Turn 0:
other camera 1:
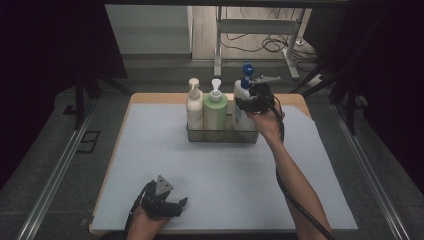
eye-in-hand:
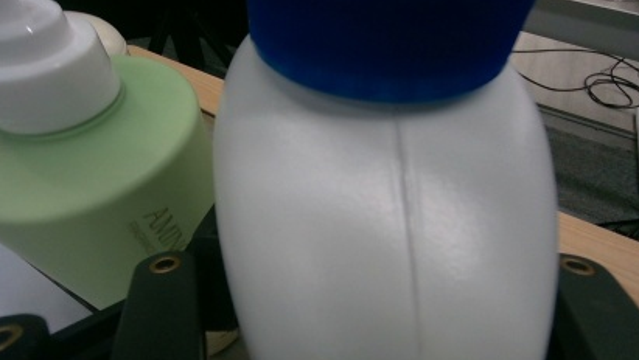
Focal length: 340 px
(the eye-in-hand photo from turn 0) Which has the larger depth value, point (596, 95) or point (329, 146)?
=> point (596, 95)
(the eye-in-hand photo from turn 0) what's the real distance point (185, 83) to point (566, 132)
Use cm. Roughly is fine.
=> 160cm
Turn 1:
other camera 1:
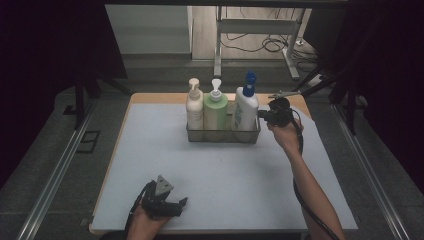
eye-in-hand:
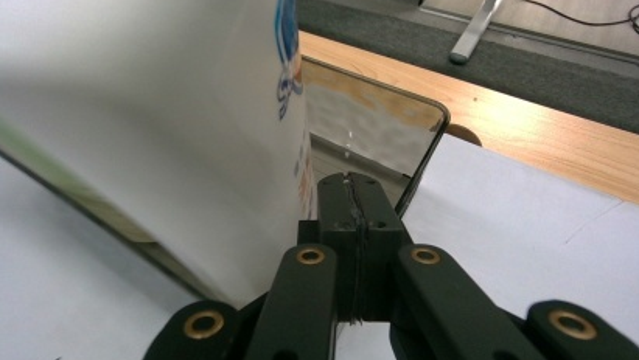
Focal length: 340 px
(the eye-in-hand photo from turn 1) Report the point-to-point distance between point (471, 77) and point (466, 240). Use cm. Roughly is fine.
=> 118cm
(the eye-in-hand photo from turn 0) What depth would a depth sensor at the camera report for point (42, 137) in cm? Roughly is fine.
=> 9cm
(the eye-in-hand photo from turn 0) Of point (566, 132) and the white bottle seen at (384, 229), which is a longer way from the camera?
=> point (566, 132)
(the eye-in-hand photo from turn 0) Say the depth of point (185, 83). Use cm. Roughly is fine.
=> 12cm
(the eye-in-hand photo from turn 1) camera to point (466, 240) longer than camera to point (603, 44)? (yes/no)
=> no
